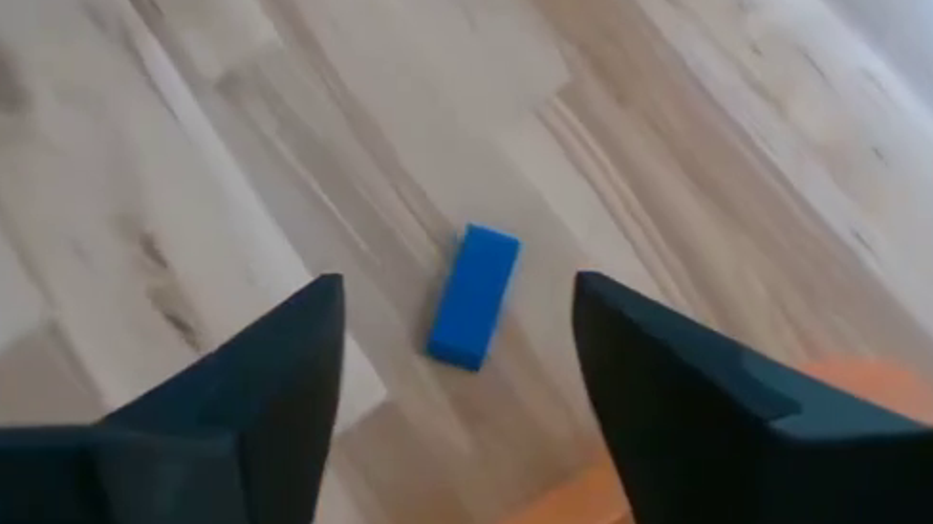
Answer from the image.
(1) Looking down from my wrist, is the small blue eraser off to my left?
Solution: no
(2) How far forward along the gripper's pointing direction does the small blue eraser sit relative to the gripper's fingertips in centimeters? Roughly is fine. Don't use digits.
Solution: ten centimetres
